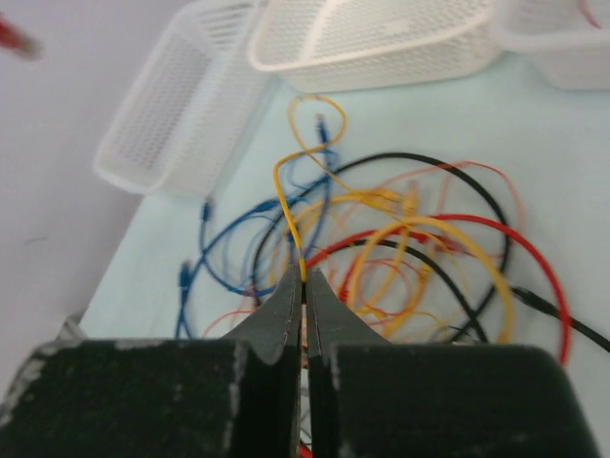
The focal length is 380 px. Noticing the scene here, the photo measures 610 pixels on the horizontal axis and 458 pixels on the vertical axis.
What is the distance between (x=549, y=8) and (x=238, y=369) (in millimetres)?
429

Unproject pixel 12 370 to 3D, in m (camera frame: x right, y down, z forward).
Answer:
(-0.535, 0.258, 0.692)

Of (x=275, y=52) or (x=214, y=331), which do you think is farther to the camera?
(x=275, y=52)

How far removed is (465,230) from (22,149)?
0.682m

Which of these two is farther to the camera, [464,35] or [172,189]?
[172,189]

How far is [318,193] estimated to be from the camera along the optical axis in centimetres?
47.3

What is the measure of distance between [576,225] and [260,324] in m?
0.315

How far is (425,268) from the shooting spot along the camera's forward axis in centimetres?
34.9

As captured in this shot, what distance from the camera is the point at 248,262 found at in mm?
504

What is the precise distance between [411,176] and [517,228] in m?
0.121

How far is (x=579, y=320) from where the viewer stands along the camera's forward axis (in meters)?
0.279

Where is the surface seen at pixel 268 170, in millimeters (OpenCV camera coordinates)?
(-52, -84, 549)

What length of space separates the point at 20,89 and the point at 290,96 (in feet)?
1.414

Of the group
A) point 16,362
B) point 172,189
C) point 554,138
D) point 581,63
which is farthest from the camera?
point 16,362

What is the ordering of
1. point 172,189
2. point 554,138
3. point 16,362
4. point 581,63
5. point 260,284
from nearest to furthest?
point 581,63 → point 554,138 → point 260,284 → point 172,189 → point 16,362

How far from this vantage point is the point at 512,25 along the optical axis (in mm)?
297

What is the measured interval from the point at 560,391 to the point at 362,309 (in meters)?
0.355

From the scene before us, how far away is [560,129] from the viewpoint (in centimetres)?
33.6

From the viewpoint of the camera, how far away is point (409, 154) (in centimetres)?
41.1

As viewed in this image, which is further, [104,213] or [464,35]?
[104,213]

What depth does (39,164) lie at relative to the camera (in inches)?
25.38

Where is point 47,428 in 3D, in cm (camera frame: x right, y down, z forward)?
(-2.0, 1.5, 2.9)

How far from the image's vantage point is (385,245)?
0.386 metres
